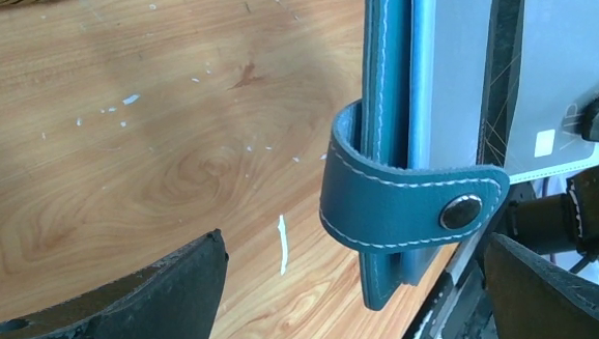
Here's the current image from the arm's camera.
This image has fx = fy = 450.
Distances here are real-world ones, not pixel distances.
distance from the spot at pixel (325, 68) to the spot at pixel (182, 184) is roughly 14.8 cm
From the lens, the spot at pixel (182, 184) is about 22.4 cm away.
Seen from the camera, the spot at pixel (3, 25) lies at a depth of 19.2 cm.
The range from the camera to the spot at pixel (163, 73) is 23.4 cm.
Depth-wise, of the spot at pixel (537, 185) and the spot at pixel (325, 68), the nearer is the spot at pixel (325, 68).
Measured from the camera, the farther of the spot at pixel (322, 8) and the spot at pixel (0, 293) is the spot at pixel (322, 8).
